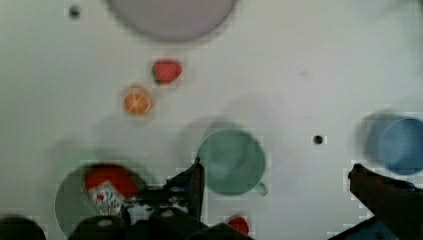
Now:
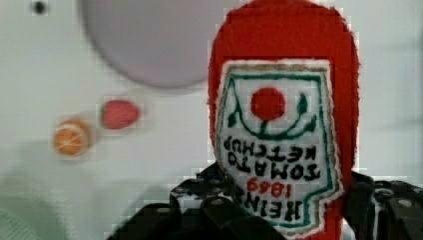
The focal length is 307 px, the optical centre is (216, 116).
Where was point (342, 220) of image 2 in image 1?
moved
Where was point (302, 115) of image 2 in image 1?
out of view
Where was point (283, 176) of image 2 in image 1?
out of view
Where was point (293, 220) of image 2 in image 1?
out of view
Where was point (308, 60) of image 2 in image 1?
out of view
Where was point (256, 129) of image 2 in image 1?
out of view
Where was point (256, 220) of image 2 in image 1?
on the gripper
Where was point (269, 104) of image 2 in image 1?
out of view
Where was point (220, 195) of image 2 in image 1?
on the gripper
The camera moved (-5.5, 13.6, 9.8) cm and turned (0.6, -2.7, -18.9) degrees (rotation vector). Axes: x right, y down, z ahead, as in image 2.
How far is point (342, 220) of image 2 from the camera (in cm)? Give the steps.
Same point in image 1: it moved, so can't triangulate
Depth: about 13.7 cm
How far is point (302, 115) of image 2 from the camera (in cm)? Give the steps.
Same point in image 1: out of view, so can't triangulate
Depth: about 12.4 cm
